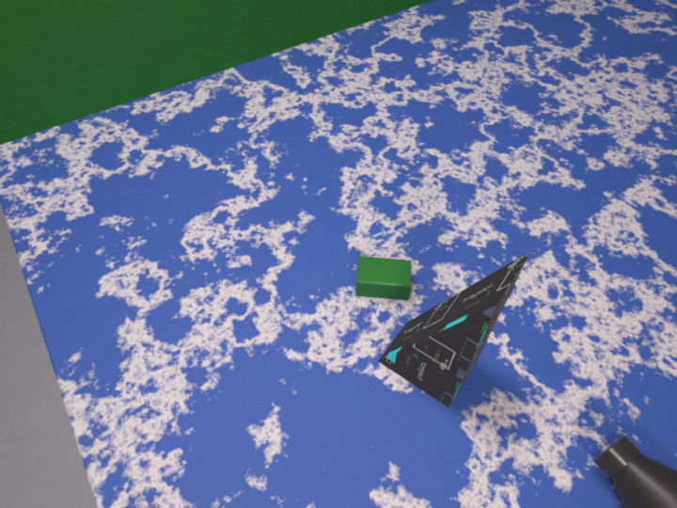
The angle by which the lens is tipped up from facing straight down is 38°.
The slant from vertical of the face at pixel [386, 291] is 0°.
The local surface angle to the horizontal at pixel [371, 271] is 0°.
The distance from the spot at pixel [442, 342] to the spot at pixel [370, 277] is 0.125 metres.
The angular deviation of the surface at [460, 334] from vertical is 0°.
